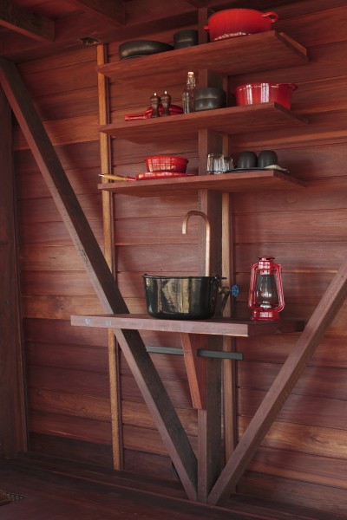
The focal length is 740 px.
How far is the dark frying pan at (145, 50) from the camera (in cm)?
322.9
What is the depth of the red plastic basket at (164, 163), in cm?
322.1
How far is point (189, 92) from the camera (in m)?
3.203
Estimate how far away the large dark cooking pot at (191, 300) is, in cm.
299.6
